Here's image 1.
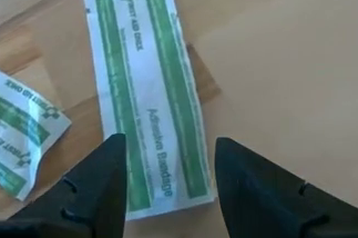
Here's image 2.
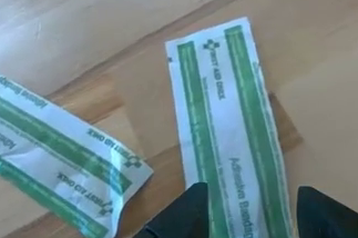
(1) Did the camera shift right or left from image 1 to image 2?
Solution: left
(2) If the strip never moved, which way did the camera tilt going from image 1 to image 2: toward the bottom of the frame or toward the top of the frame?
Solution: toward the top of the frame
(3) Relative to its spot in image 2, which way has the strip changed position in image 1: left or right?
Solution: left
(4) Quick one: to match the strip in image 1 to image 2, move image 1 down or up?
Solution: down
